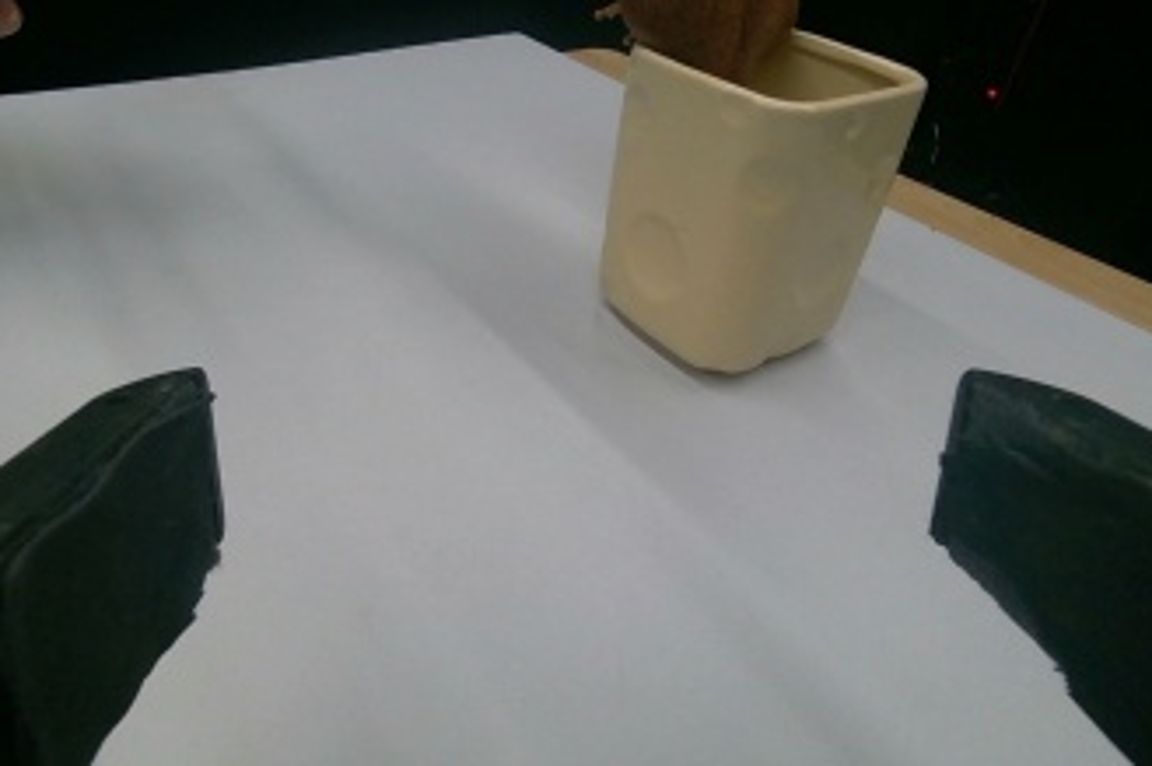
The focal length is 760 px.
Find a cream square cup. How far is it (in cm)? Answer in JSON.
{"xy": [754, 166], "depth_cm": 23.9}
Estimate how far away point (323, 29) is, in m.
0.790
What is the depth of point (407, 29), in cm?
86.3
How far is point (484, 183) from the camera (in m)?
0.423
